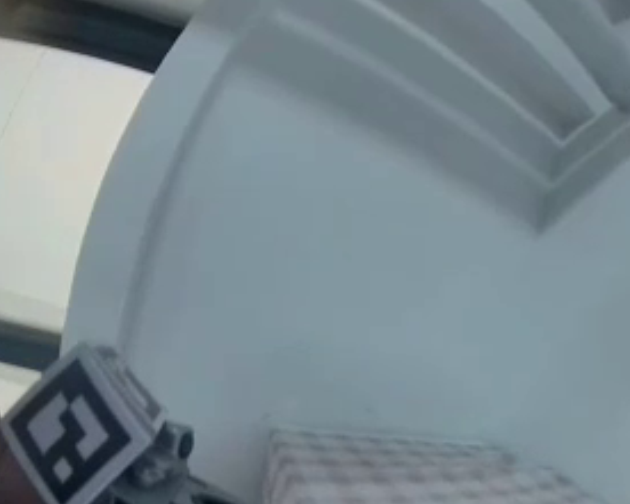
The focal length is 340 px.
(1) The spot at pixel (471, 482) is how far from the camera?
Solution: About 496 mm from the camera.
(2) Which one is more distant from the lens: the spot at pixel (204, 185) or the spot at pixel (361, 500)?
Solution: It's the spot at pixel (204, 185).
(3) Can you see whether the spot at pixel (574, 144) or the spot at pixel (416, 484) is farther from the camera?
Solution: Farther: the spot at pixel (574, 144)
(4) Please compute the straight-line distance between the spot at pixel (574, 144) and the spot at pixel (416, 484).
Solution: About 1140 mm.
(5) What's the range from the camera to the spot at pixel (338, 137)?
Solution: 847 mm, roughly.
(6) Depth reading at the spot at pixel (434, 340)?
Solution: Roughly 833 mm.
